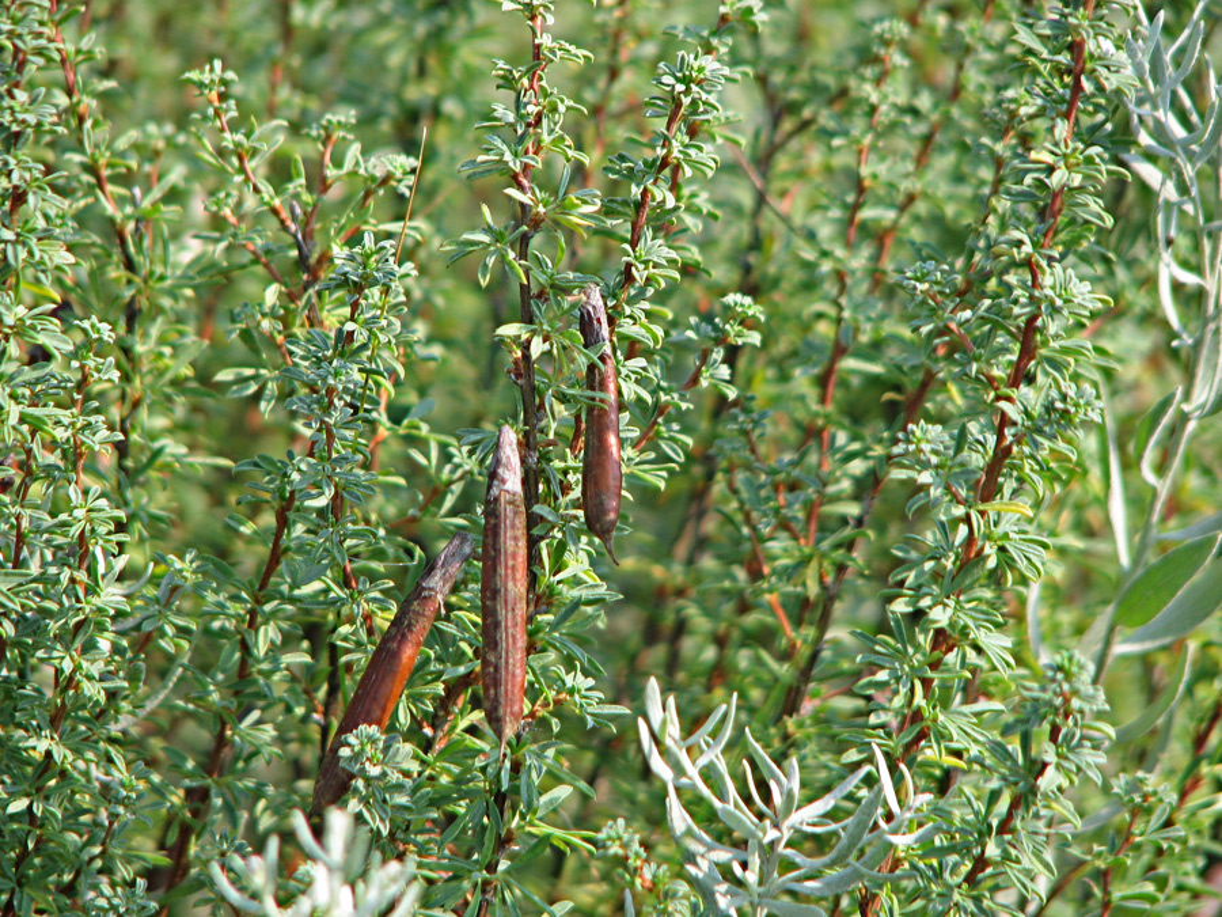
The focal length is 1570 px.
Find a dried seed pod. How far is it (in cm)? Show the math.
Pixel: (505, 590)
Endpoints: (503, 745), (505, 427)
Size in the image = √((505 - 503)² + (745 - 427)²) = 318 px
True size ≈ 5.0 cm
Distance = focal length × true size / size in the image = 1570 × 5.0 / 318 = 24.7 cm
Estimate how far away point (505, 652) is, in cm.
24.7
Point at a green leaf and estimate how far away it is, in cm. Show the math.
Pixel: (1160, 704)
Endpoints: (1119, 742), (1191, 647)
Size in the image = √((1191 - 1119)² + (742 - 647)²) = 119 px
True size ≈ 2.3 cm
Distance = focal length × true size / size in the image = 1570 × 2.3 / 119 = 30.3 cm
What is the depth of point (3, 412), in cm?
26.2
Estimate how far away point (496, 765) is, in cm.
25.6
